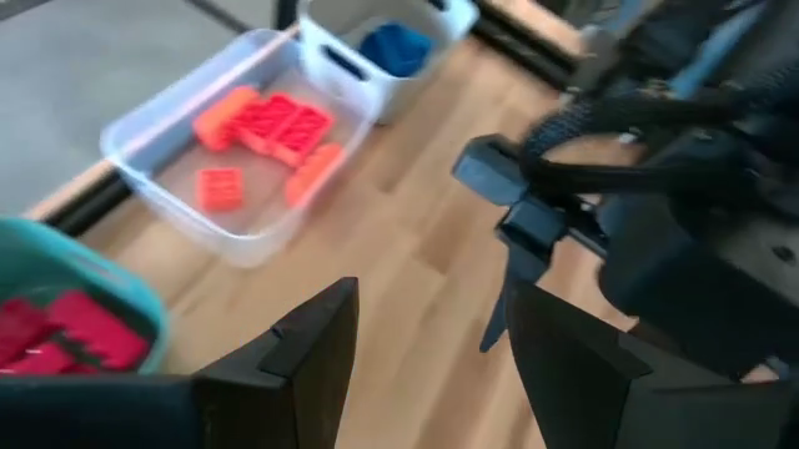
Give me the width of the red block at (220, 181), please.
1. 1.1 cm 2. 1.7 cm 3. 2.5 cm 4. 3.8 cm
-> 4
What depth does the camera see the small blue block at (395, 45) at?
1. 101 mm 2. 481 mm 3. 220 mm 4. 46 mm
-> 2
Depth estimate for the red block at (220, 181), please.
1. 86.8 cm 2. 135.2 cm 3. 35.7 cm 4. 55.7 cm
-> 3
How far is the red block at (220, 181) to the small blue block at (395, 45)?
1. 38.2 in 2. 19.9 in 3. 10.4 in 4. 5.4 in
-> 3
